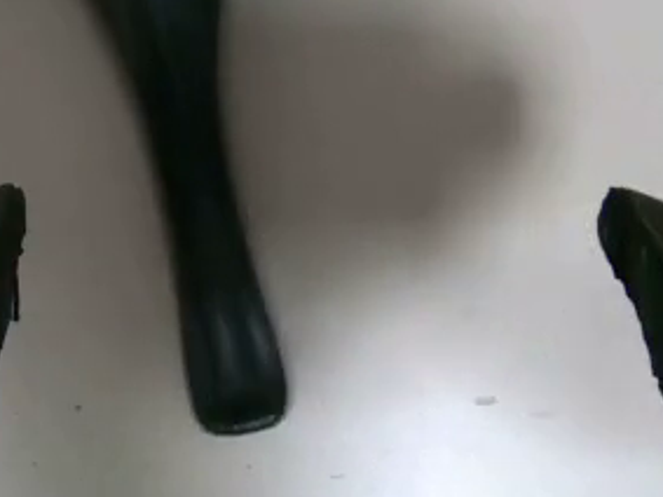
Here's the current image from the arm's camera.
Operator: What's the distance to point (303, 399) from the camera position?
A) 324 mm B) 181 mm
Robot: B
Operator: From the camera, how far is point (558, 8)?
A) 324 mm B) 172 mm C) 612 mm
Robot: B
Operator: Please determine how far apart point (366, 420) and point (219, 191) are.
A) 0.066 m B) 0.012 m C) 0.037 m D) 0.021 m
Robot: A
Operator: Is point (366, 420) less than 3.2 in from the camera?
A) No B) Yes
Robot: A
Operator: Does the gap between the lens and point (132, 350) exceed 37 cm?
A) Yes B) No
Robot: B
